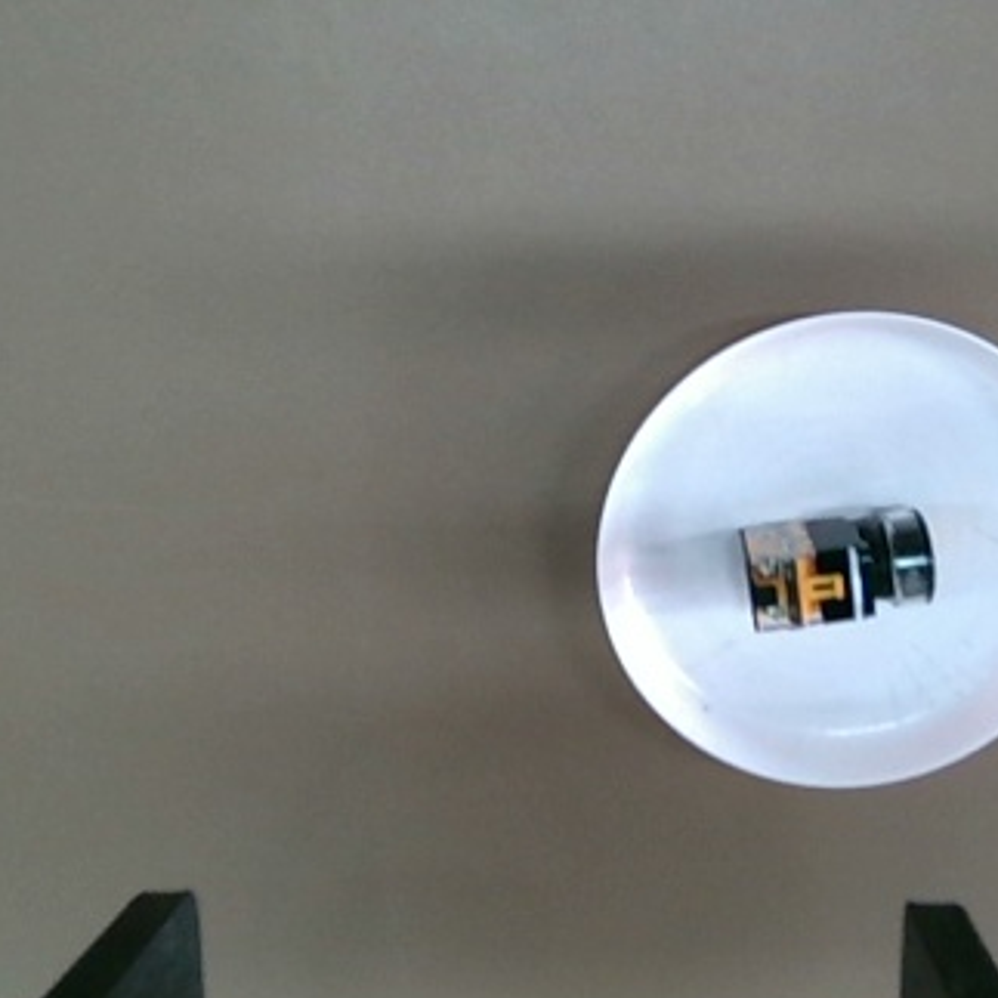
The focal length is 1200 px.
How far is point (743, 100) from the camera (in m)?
0.406
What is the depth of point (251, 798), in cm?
48.7
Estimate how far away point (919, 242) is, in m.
0.421
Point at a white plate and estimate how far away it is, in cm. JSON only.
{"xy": [814, 415], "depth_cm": 43.7}
